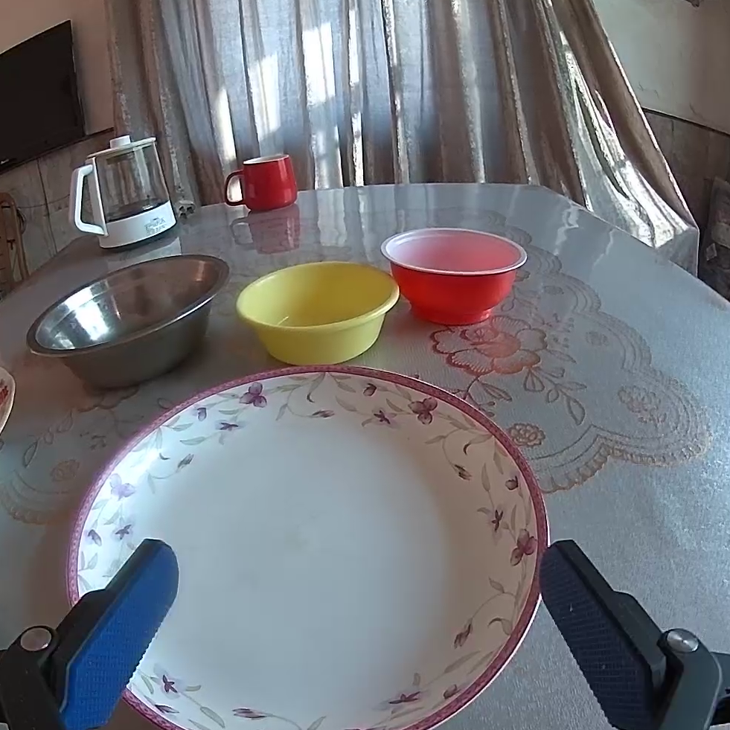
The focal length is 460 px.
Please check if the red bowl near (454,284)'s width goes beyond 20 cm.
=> nope
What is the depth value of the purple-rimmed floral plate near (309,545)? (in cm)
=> About 19.6 cm.
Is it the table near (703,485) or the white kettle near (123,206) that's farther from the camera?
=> The white kettle is the more distant one.
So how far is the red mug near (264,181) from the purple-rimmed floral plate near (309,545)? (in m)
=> Best guess: 0.652 m.
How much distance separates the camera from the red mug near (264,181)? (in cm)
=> The camera is 67.0 cm from the red mug near (264,181).
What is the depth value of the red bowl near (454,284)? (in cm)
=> Looks like 31.3 cm.
